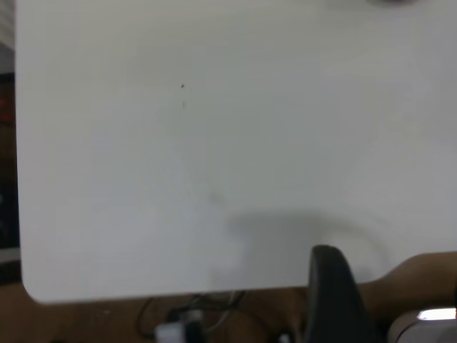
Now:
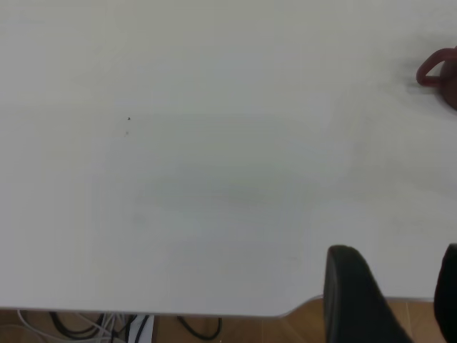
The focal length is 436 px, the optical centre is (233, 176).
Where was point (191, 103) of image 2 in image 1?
[243, 54]
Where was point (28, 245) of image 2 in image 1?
[120, 238]
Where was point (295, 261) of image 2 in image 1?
[382, 222]
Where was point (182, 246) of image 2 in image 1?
[262, 221]
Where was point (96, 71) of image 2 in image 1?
[132, 34]
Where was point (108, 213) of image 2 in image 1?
[184, 197]
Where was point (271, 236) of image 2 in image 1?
[354, 198]
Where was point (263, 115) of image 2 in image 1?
[327, 52]
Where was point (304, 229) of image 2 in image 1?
[389, 185]
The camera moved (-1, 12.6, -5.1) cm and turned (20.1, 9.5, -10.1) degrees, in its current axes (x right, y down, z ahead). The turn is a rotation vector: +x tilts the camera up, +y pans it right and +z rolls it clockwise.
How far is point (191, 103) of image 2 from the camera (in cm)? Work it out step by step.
Same point in image 1: (243, 54)
Lens distortion: small
With the camera's turn undone = (243, 54) rotated by (-20.1, -9.5, 10.1) degrees = (178, 206)
Disparity in y = 206 - 103 = 103 px
Pixels from centre = 206 - 176 = 30 px
Depth = (focal length * move down - pixels from centre * move ahead) / disparity = (436 * 12.6 - 30 * (-5.1)) / 103 = (5493.6 - (-153)) / 103 = 5646.6 / 103 = 54.8 cm
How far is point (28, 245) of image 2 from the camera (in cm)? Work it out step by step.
Same point in image 1: (120, 238)
Lens distortion: small
With the camera's turn undone = (120, 238) rotated by (-20.1, -9.5, 10.1) degrees = (-7, 386)
Disparity in y = 386 - 245 = 141 px
Pixels from centre = 386 - 176 = 210 px
Depth = (focal length * move down - pixels from centre * move ahead) / disparity = (436 * 12.6 - 210 * (-5.1)) / 141 = (5493.6 - (-1071)) / 141 = 6564.6 / 141 = 46.6 cm
